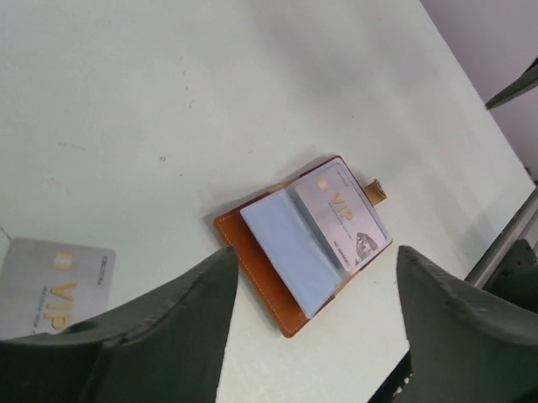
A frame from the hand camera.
Cropping away the half of the image without the grey card at 52,288, which half would be kept, left or right?
Answer:
Left
Poking the whitish-grey credit card at 327,189 so it drifts away from the grey card at 52,288: left or right side, as the camera sees it?
Answer:
Left
With focus locked on the grey card at 52,288, does the whitish-grey credit card at 327,189 sit in front of the focus or behind the focus?
Answer:
Behind the focus
Moving at the same steady speed straight from the camera, which could the gripper reach first, the whitish-grey credit card at 327,189 or the grey card at 52,288?
Answer:
The grey card
